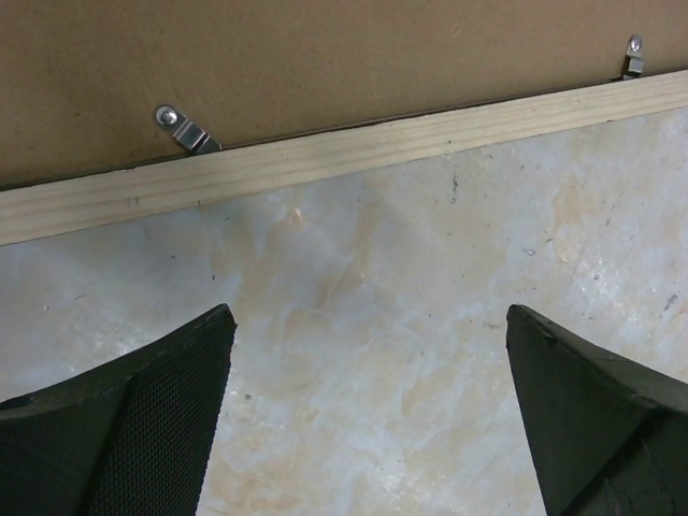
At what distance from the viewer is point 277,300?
184 mm

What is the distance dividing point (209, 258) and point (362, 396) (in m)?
0.091

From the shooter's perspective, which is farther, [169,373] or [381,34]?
[381,34]

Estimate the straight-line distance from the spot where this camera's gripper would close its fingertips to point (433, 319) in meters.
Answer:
0.067

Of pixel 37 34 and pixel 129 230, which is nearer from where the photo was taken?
pixel 37 34

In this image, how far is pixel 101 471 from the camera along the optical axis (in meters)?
0.077

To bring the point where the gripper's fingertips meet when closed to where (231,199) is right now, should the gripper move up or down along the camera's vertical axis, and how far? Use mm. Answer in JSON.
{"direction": "up", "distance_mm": 40}

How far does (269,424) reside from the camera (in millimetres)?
197

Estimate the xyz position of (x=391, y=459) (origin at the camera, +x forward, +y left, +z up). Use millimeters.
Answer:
(221, -23, -97)

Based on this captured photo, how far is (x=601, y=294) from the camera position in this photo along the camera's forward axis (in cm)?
23.2

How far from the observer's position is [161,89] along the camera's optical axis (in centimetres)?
15.1

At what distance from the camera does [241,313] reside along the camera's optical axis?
0.595 ft

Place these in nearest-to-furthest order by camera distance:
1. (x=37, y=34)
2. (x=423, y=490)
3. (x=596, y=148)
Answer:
(x=37, y=34), (x=596, y=148), (x=423, y=490)

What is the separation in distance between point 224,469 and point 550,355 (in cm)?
14.8

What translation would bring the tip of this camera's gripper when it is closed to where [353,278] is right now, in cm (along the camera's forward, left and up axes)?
(4.2, 0.5, 1.1)

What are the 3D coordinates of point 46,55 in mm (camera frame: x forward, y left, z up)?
(141, 88, 60)

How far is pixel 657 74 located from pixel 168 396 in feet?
0.731

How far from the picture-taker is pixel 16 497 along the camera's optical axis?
0.061 metres

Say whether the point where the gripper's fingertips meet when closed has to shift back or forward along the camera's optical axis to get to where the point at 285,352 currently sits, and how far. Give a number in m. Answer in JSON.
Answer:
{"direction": "forward", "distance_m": 0.042}

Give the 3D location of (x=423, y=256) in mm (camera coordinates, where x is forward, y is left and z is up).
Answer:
(197, -34, 1)

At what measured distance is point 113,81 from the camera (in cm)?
14.7

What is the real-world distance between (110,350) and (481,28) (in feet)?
0.593

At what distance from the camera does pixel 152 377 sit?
0.094 m

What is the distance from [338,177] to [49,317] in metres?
0.111

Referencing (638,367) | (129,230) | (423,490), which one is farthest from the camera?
(423,490)

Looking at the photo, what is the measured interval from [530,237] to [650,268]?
84mm

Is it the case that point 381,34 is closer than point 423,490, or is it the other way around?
point 381,34
